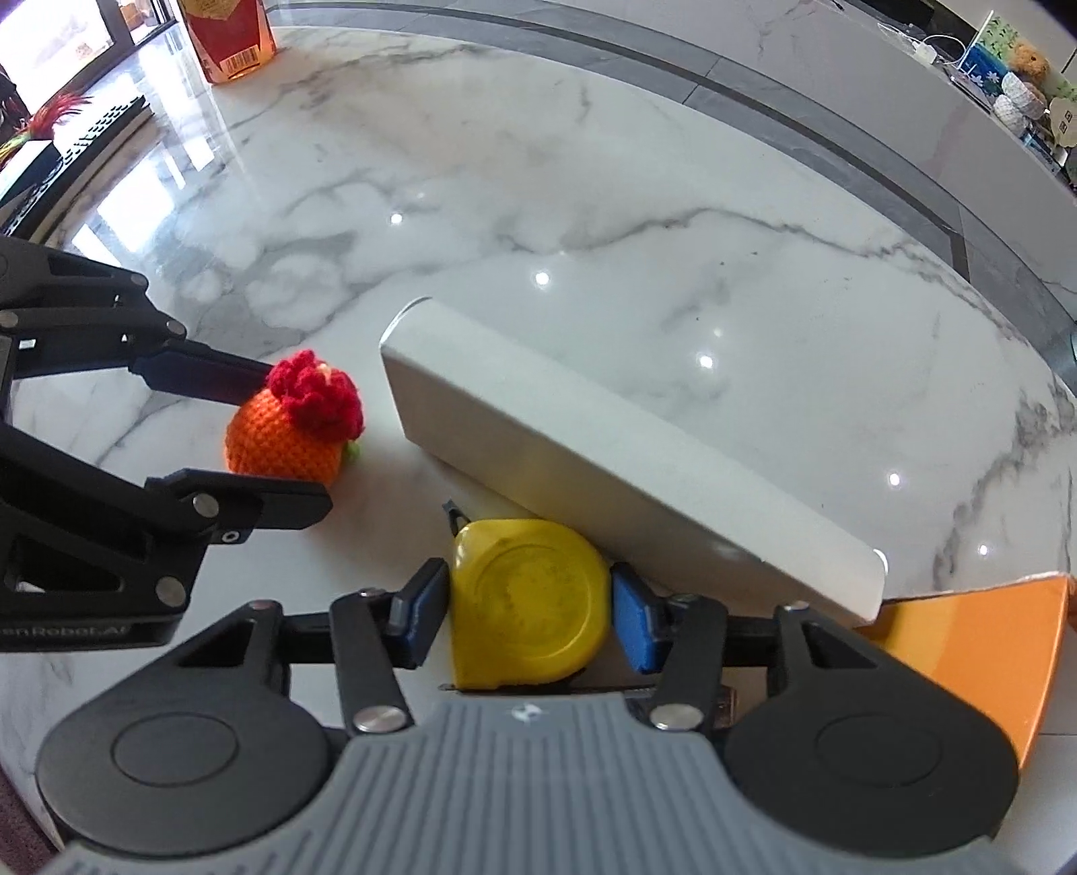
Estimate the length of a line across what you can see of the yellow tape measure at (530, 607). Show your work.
Physical size ≈ 4.4 cm
Endpoints: (530, 517), (530, 685)
Size in the image = 685 - 517 = 168 px
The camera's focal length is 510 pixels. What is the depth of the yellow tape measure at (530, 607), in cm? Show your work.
Distance from the camera = focal length · physical size / size in the image = 510 · 4.4 / 168 = 13.4 cm
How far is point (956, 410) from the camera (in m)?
0.198
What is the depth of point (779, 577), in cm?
11.3
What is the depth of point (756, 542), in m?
0.112
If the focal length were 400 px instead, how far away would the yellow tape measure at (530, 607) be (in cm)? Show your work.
Distance from the camera = focal length · physical size / size in the image = 400 · 4.4 / 168 = 10.5 cm
